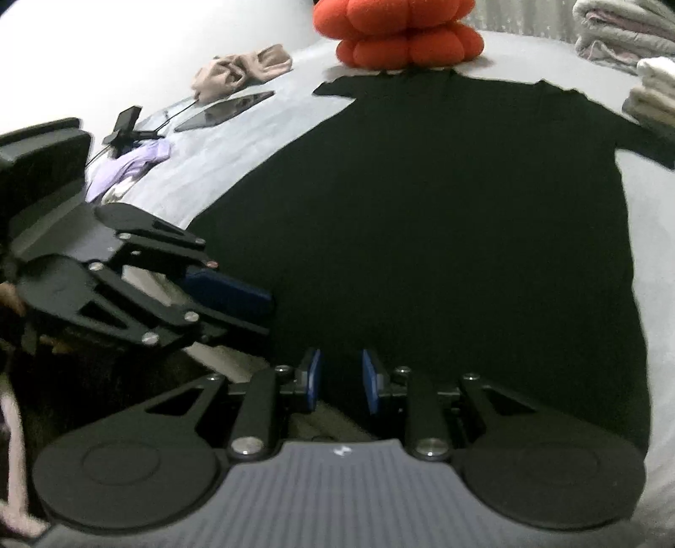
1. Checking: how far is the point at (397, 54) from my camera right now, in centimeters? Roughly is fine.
~53cm
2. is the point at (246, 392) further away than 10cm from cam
no
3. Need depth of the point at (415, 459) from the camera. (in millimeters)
~53mm
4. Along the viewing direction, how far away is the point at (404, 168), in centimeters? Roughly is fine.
~26cm
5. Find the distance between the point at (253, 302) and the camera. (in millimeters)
~189mm
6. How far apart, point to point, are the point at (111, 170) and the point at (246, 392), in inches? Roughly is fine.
~23in
